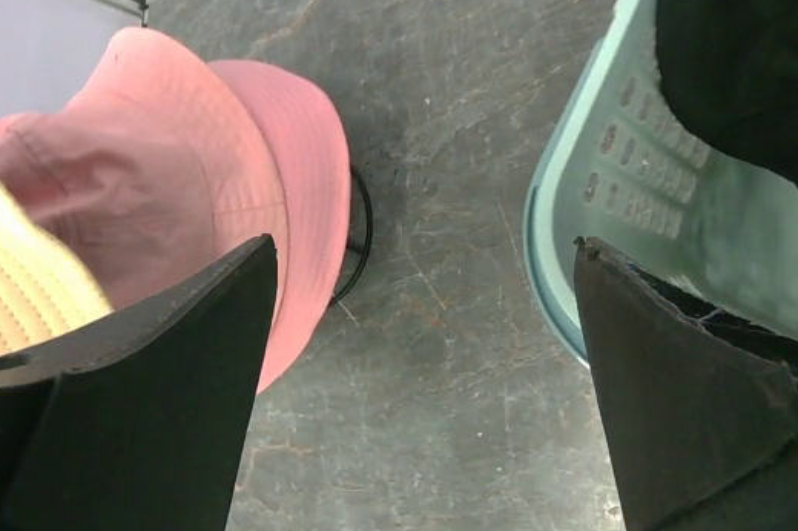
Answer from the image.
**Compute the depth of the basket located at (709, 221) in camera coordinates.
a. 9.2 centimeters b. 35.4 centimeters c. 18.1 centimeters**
b

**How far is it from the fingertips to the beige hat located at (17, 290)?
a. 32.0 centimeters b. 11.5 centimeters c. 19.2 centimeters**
c

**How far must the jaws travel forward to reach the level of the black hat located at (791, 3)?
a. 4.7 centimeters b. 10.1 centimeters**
b

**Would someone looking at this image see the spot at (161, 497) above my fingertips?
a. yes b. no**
b

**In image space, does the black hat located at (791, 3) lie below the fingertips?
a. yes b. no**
b

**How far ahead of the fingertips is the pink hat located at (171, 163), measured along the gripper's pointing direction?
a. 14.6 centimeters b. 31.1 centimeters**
a

